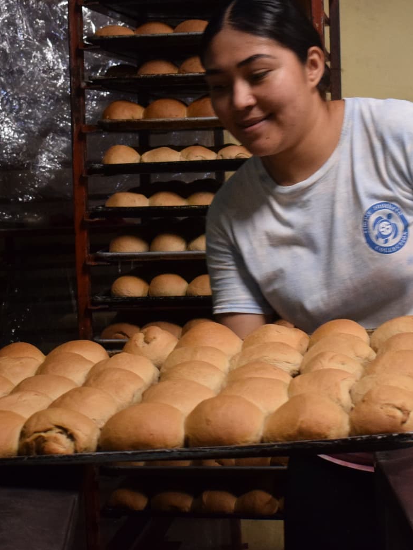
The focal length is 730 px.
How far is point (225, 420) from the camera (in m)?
1.088
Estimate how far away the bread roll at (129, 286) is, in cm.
264.1
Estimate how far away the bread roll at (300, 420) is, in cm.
108.2
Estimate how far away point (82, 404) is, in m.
1.174
